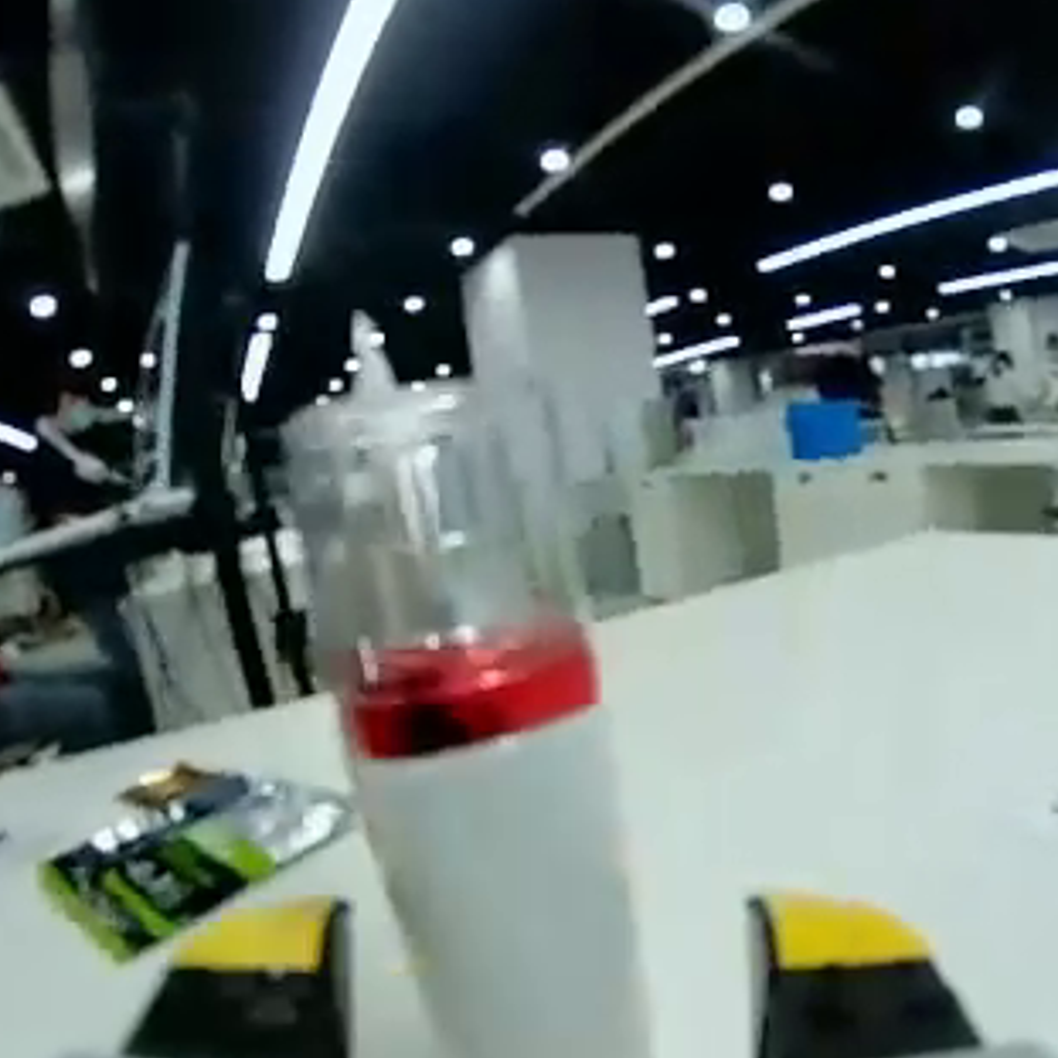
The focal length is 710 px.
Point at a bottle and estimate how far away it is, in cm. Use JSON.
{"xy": [454, 648], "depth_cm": 8.8}
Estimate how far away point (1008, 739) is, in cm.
28.5
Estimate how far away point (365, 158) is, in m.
3.30
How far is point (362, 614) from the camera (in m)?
0.09
